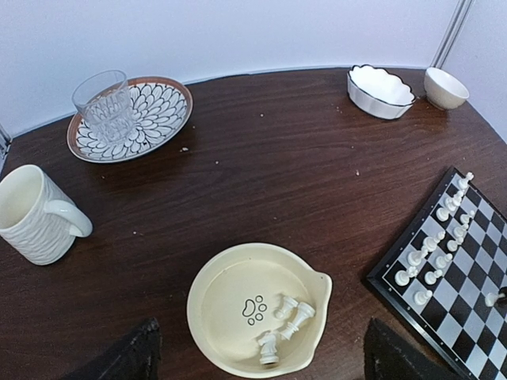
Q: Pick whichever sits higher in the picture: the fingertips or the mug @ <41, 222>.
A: the mug @ <41, 222>
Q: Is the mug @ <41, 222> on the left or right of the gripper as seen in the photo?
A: left
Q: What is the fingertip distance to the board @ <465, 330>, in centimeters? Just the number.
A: 29.7
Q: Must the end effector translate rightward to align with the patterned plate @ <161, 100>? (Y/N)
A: N
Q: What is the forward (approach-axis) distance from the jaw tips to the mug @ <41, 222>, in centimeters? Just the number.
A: 12.3
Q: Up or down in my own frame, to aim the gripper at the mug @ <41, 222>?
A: down
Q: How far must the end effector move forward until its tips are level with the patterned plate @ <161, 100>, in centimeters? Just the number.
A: 38.0
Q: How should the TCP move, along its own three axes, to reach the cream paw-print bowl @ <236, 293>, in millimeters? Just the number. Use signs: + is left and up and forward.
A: (27, -106, 129)
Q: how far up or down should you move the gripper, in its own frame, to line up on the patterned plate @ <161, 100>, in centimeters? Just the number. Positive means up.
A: 6.6
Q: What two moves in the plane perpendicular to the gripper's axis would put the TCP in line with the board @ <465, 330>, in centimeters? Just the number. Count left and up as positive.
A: (-24.2, -15.1)
